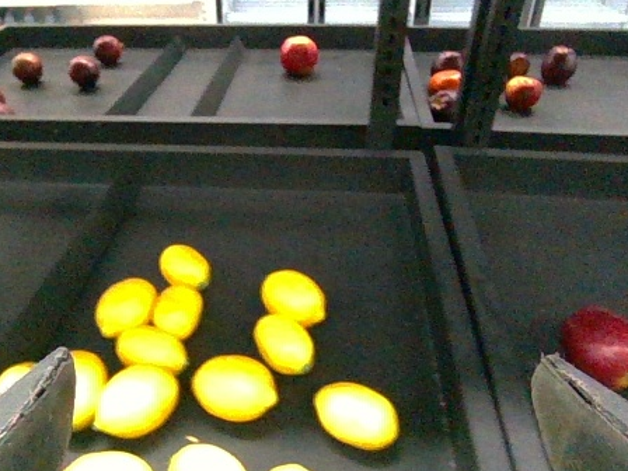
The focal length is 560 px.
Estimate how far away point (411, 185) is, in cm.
86.7
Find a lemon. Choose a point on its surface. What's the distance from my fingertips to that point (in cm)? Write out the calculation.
Where the fingertips would meet: pixel (302, 373), depth ≈ 10.0 cm
Lemon: pixel (234, 387), depth ≈ 56.6 cm
Ahead = object depth - fingertip depth = 56.6 - 10.0 = 46.6 cm
Right of the fingertips ≈ -3.2 cm
Down from the fingertips ≈ 11.9 cm
Total distance = √(ahead² + right² + down²) = √(46.6² + (-3.2)² + 11.9²) = 48.2 cm
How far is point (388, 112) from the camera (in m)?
0.904
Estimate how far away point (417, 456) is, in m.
0.544
